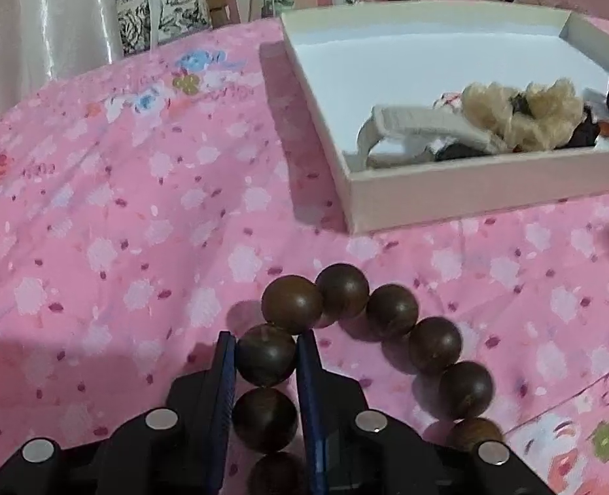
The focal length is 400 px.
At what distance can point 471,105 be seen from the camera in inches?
6.70

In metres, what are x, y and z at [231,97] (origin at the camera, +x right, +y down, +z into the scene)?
(-0.050, -0.105, 0.267)

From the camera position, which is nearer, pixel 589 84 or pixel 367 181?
pixel 367 181

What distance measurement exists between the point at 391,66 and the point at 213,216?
19.2 cm

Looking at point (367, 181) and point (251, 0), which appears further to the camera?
point (251, 0)

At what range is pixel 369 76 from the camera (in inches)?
10.80

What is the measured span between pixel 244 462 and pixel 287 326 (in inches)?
1.85

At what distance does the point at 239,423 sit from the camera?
0.10 metres

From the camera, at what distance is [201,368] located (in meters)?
0.14

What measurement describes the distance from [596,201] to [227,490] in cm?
21.9

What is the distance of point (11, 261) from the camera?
6.86 inches

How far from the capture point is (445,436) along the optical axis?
0.374ft

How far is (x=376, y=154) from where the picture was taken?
18.4cm

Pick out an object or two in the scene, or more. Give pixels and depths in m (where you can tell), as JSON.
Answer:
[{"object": "shallow white tray", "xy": [527, 195], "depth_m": 0.171}, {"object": "white band", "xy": [409, 123]}]

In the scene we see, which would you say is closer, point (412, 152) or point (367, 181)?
point (367, 181)

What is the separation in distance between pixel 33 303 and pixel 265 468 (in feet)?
0.42

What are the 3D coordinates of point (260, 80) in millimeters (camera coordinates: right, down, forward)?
(-31, -124, 283)

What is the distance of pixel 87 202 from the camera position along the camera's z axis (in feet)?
0.65
